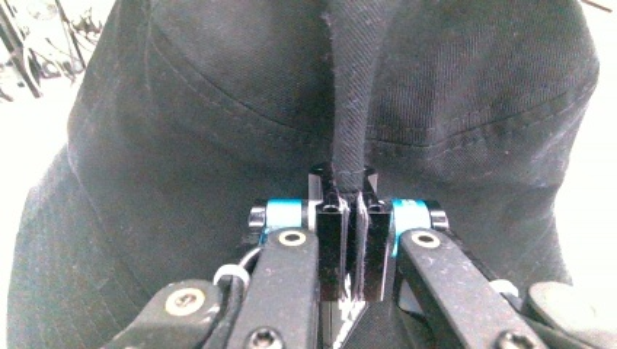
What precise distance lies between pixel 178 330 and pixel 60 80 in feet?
5.336

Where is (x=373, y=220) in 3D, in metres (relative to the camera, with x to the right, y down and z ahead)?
(0.017, 0.012, 0.085)

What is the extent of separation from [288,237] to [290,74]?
2.08 inches

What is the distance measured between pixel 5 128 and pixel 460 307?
0.996 feet

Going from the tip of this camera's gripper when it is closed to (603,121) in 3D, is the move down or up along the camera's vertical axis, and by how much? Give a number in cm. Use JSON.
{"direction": "up", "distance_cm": 7.1}

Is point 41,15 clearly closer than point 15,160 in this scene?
No

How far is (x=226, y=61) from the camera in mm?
99

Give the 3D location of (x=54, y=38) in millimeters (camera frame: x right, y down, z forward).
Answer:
(-985, -528, 1215)

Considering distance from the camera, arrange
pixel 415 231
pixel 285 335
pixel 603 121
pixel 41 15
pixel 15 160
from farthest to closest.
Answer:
1. pixel 41 15
2. pixel 603 121
3. pixel 15 160
4. pixel 415 231
5. pixel 285 335

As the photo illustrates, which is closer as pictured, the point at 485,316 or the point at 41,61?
the point at 485,316

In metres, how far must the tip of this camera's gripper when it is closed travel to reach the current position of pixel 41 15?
1.557

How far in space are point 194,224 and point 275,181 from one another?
0.133ft

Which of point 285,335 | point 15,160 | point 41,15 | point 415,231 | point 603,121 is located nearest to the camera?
point 285,335

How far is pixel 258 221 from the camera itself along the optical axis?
87 millimetres

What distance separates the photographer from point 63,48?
1255 mm

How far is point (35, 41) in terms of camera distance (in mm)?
1162

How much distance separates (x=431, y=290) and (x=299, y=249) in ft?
0.094

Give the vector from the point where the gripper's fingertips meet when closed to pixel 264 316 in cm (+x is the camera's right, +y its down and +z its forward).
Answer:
(-1.7, 1.7, -6.0)

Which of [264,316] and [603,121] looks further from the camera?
[603,121]

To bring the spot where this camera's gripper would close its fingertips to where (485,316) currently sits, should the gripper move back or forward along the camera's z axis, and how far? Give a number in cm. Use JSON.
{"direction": "back", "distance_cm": 6.0}

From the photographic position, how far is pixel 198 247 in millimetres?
133

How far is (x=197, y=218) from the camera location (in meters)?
0.130

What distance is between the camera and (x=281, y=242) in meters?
0.074

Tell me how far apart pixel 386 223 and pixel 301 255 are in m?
0.027

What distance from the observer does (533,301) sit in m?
0.057

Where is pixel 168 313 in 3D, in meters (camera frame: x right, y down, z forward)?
(-0.025, 0.025, 0.056)

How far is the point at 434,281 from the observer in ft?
0.203
